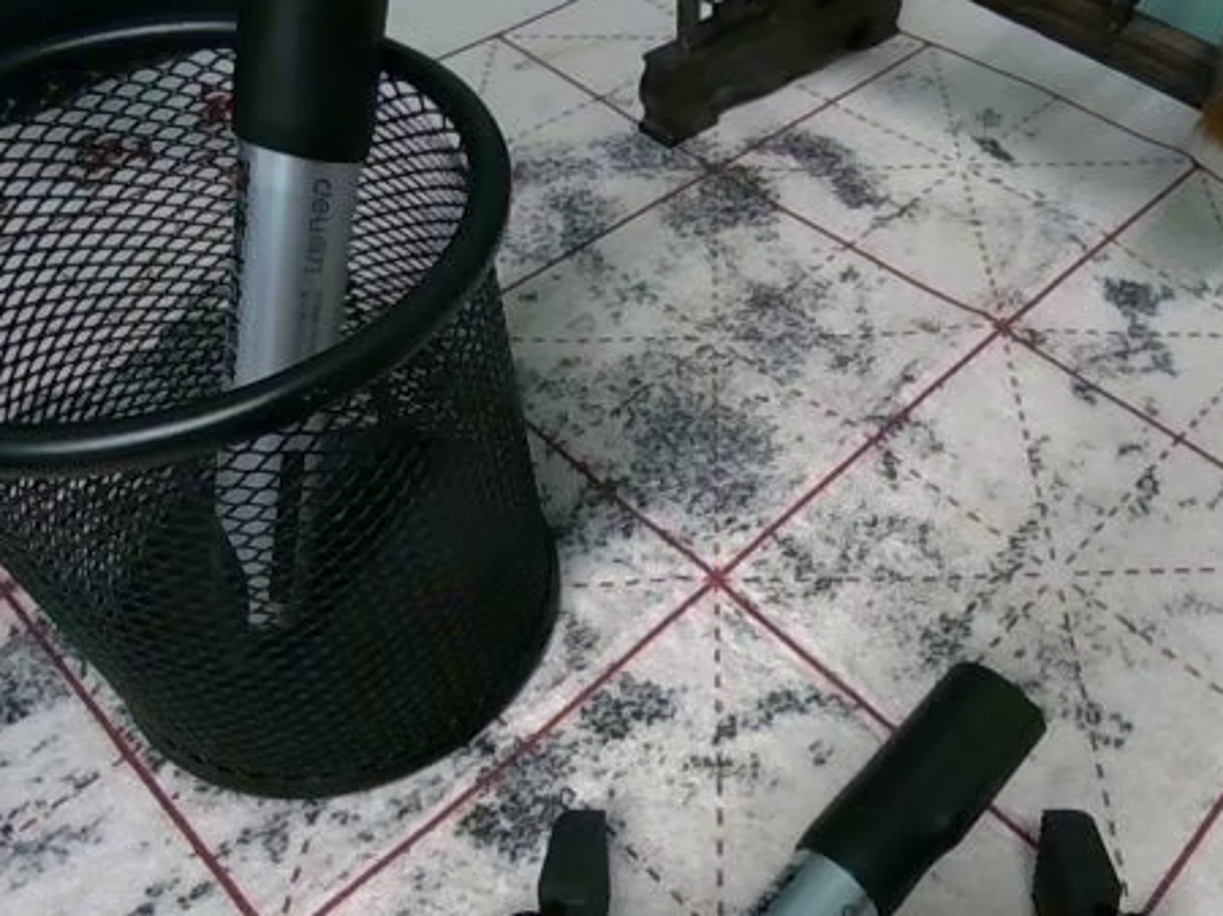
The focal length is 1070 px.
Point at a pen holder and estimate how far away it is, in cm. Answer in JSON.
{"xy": [112, 178], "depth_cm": 18.4}
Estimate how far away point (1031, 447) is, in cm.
24.4
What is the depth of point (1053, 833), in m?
0.175
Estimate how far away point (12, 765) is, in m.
0.188
